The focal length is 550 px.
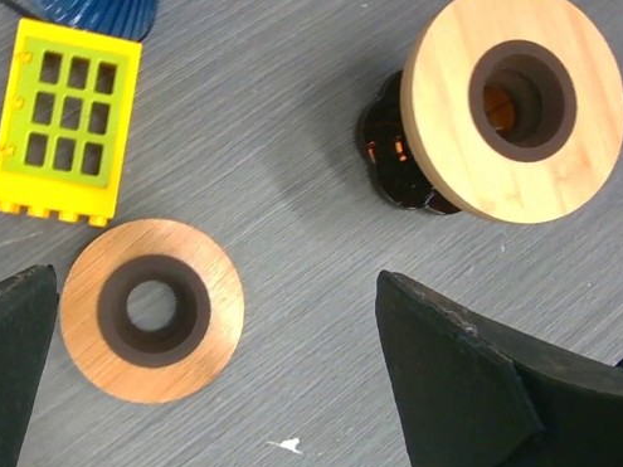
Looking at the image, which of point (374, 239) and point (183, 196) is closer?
point (183, 196)

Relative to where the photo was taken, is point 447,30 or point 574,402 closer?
point 574,402

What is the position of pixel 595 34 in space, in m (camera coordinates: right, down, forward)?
(0.143, -0.102, 0.299)

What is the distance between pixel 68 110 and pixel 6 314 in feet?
0.63

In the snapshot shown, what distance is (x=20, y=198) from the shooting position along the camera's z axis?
10.13 inches

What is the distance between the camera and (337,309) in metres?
0.35

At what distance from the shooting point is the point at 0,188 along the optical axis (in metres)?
0.25

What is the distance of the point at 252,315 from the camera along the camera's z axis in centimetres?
33.1

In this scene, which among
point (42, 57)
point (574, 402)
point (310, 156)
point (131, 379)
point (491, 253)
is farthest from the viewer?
point (491, 253)

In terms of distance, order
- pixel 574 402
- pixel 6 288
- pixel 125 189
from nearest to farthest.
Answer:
pixel 574 402 → pixel 6 288 → pixel 125 189

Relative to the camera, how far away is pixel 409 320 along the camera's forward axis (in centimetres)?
12.9

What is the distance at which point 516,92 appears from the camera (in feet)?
1.00

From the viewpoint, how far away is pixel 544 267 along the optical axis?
40.3 centimetres

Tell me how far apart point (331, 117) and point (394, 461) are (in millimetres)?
222

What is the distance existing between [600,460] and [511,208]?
224 millimetres

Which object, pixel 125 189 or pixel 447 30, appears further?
pixel 125 189

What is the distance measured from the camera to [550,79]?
11.49 inches

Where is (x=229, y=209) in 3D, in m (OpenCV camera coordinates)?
(-0.050, -0.015, 0.327)

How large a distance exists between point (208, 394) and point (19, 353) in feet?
0.71

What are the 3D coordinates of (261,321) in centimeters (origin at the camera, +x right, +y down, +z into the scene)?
(-3.2, 5.3, 33.2)

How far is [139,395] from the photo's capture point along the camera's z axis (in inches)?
11.15

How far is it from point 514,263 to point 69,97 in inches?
11.98

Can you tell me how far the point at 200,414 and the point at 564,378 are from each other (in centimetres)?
27.2
